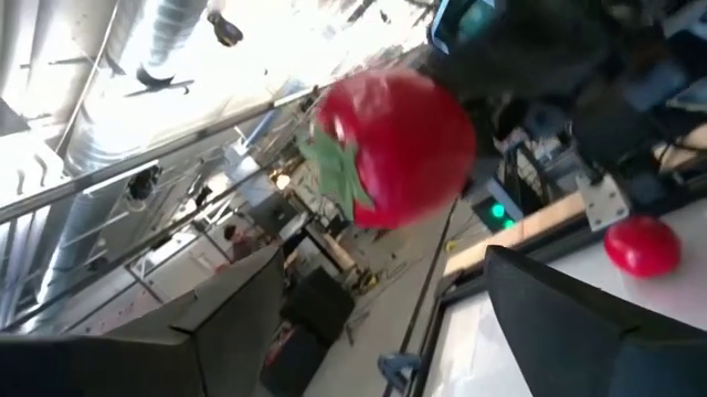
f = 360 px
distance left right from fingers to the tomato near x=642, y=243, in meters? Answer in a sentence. The left/right displacement of the tomato near x=642, y=243 relative to the tool tip is 0.292 m right.
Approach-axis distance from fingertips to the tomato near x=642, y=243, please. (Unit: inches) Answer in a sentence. The approach-axis offset between the TCP and the tomato near x=642, y=243 is 9.5 in.
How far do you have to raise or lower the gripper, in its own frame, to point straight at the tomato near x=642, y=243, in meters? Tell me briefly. It's 0.114 m down.
